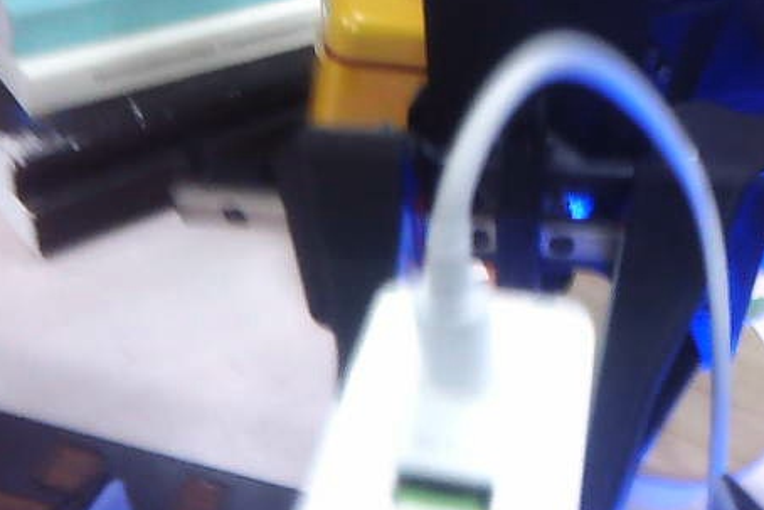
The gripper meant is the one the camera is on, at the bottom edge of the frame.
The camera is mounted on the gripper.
Work out how far the charger at <456, 450> is from the camera's viewpoint. I need it in centimetres. Leave out the unit.
9.4

Which side of the fingers is the charger at <456, 450> on, and how far over (centimetres)?
right: 0.6

